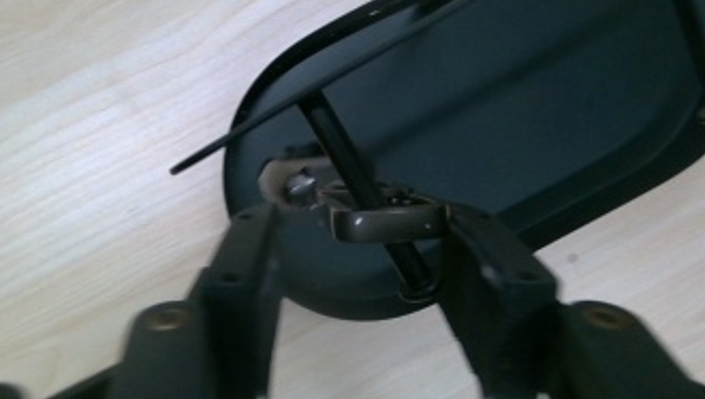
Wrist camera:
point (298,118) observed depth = 10 in
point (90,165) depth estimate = 9 in
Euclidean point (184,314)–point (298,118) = 8 in
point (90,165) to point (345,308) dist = 6 in
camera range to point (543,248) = 11 in
